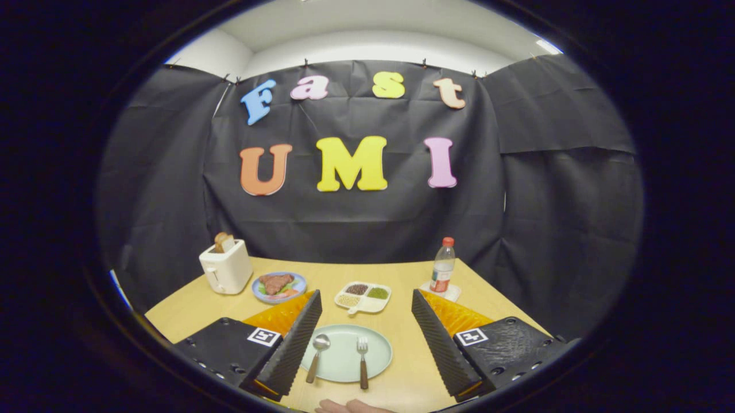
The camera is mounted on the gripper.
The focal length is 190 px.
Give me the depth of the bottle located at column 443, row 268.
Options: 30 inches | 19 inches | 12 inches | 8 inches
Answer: 19 inches
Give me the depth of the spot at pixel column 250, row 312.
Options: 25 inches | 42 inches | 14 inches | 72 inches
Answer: 14 inches
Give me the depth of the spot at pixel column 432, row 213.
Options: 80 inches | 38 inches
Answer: 38 inches
